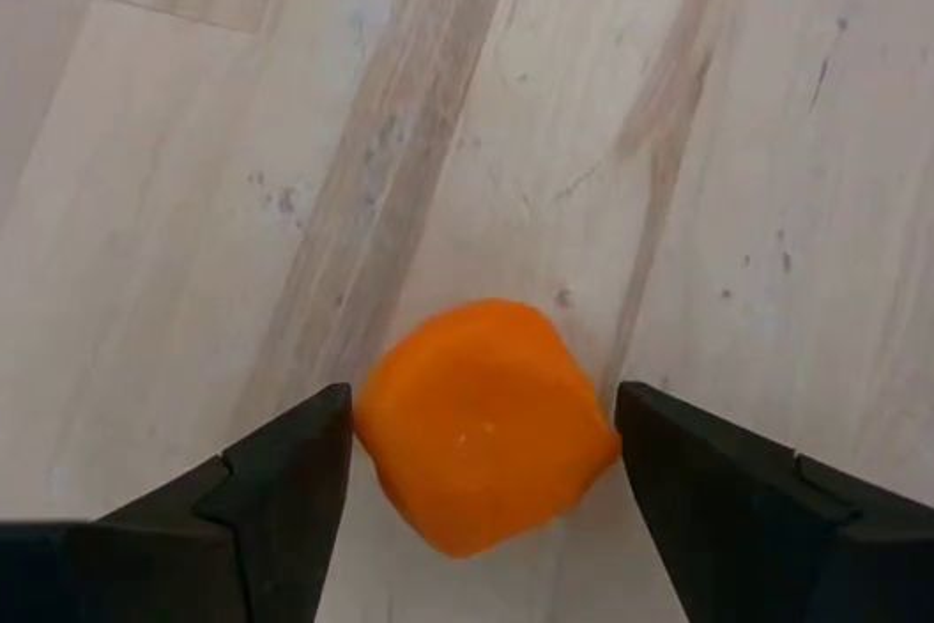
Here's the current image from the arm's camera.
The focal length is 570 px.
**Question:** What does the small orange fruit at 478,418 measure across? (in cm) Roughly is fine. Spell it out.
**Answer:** four centimetres

